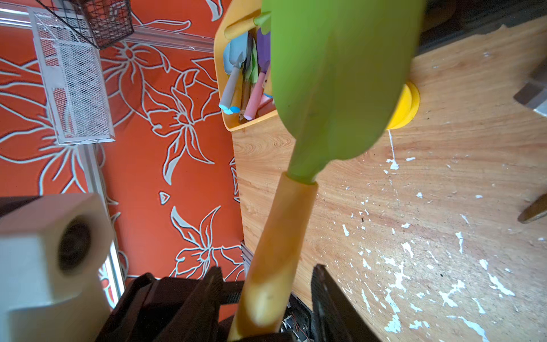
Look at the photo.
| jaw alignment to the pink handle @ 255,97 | 3.1 centimeters to the left and 2.6 centimeters up. |
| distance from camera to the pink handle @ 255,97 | 42.6 centimeters. |
